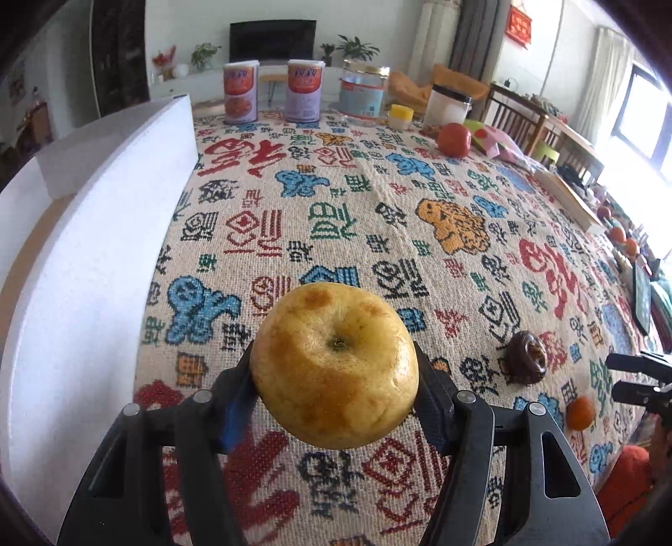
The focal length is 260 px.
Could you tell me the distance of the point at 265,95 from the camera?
2.115 metres

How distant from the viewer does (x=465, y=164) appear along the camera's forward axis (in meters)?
0.394

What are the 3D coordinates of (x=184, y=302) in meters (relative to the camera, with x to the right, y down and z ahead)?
(-0.110, 0.018, 0.170)

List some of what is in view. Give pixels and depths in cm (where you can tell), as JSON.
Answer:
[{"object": "round yellow russeted apple", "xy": [335, 364], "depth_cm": 7.5}, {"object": "patterned woven counter", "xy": [378, 218], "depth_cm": 25.3}, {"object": "white foam box", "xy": [84, 260]}]

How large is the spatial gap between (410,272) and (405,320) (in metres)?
0.047

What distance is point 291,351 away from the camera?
7.8 cm

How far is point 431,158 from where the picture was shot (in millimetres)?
383

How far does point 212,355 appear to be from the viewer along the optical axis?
15.0cm

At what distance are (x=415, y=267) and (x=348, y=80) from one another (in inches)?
15.35

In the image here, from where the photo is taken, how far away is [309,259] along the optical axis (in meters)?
0.210

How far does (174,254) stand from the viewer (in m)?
0.196

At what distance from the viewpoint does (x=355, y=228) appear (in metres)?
0.240

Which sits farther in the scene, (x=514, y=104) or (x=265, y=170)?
(x=514, y=104)

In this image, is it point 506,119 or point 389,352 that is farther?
point 506,119

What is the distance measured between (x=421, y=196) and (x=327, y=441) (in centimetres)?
28.9

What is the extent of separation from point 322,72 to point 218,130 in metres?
0.210

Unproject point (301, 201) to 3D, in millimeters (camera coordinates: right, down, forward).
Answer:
(-32, -78, 257)

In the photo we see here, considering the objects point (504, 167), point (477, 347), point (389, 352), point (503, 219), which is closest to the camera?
point (389, 352)
